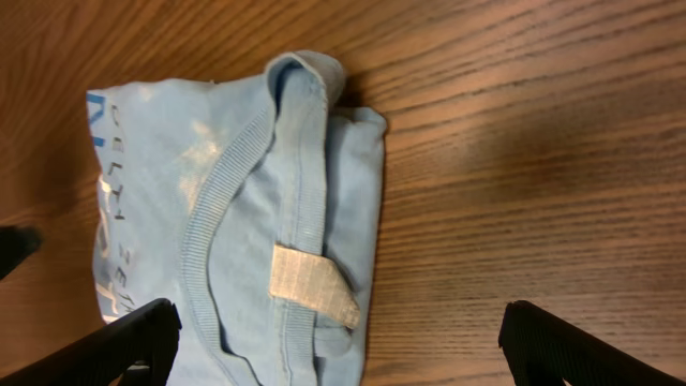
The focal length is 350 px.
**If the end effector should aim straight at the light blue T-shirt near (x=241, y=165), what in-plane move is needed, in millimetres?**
50 mm left, 10 mm up

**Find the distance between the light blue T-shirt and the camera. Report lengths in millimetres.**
roughly 175 mm

